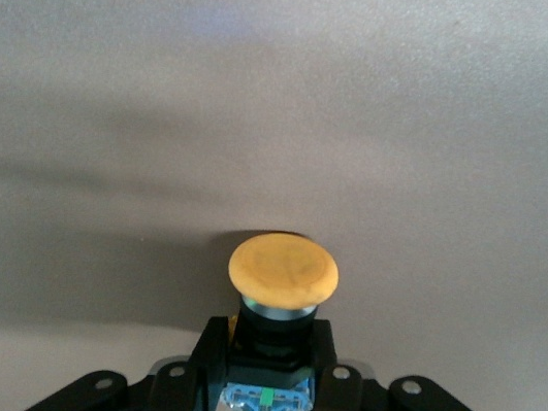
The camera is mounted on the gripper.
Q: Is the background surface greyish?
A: Yes, the background surface is greyish.
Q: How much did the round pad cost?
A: The photo can't show its price.
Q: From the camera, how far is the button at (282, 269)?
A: About 0.140 meters
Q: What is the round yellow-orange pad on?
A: A black cylindrical mount.
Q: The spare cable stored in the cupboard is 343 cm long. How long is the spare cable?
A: 343 cm.
